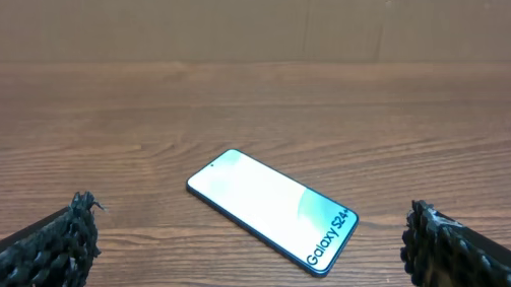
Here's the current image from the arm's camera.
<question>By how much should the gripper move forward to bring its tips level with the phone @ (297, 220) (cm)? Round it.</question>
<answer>15 cm.</answer>
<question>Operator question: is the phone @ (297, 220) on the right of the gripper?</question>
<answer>yes</answer>
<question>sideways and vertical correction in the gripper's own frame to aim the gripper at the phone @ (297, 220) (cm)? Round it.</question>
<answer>Right by 4 cm / down by 15 cm.</answer>
